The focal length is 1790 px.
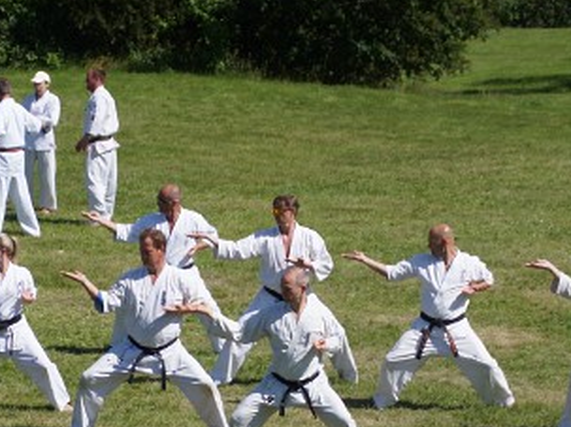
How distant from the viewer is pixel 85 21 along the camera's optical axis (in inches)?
2040

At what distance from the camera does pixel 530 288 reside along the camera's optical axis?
25056 millimetres

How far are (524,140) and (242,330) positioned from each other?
83.1 ft

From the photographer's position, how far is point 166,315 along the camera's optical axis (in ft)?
53.7

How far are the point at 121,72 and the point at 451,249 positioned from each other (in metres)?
32.7

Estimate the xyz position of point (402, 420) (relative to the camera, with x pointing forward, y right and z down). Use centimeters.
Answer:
(1793, 117, 208)

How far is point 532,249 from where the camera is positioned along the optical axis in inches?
1096

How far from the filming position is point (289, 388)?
1536cm

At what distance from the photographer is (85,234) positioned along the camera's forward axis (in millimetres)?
28428

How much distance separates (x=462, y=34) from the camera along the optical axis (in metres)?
54.6

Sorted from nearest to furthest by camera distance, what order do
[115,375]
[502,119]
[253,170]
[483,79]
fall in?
[115,375] < [253,170] < [502,119] < [483,79]

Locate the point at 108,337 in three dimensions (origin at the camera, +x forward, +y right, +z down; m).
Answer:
(21.60, -2.15, 1.51)

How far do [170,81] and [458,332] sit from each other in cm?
3015

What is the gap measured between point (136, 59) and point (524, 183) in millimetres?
19736

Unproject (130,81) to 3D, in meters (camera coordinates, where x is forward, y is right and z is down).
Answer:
(47.25, -4.09, -3.49)

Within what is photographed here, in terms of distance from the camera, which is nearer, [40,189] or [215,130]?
[40,189]

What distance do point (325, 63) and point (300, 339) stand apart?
3892 cm

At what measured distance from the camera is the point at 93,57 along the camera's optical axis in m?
51.7

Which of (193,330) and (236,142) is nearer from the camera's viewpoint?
(193,330)

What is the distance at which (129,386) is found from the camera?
19.3 meters

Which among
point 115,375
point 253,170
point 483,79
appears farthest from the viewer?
point 483,79

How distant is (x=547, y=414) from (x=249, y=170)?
1809 cm

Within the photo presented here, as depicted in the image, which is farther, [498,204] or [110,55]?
[110,55]
